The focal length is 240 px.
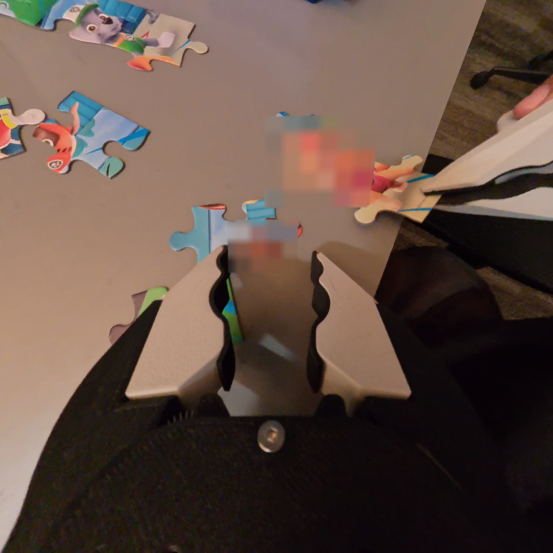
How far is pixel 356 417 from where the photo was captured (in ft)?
0.220

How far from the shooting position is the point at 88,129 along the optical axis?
0.159m

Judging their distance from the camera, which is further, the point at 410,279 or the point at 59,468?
the point at 410,279

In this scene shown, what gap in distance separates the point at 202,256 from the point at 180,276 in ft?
0.060

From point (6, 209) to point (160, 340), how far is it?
0.156 m

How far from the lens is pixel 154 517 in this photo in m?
0.040

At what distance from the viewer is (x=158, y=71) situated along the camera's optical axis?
175 mm

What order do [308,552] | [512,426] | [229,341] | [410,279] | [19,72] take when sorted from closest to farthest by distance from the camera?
[308,552] < [229,341] < [512,426] < [19,72] < [410,279]

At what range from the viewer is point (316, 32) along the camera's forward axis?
0.200m

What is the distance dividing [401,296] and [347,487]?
22.9 cm

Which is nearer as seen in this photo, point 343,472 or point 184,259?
point 343,472

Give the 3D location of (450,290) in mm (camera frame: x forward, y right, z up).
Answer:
(252, 186, -15)

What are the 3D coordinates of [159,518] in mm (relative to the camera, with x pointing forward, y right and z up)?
(40, -20, -41)

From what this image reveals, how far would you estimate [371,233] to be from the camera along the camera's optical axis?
16.9 cm

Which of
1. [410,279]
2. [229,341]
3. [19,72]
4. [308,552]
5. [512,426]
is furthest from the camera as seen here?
[410,279]

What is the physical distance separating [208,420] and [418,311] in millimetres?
239

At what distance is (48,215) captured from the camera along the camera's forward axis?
0.145m

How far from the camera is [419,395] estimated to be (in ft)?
0.205

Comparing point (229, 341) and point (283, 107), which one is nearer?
point (229, 341)

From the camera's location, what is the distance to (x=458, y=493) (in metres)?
0.043

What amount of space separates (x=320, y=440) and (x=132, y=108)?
22.3 cm

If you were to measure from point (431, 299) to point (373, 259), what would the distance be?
12.6 cm

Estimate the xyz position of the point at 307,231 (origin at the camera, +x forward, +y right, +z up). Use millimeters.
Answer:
(163, 21, 32)
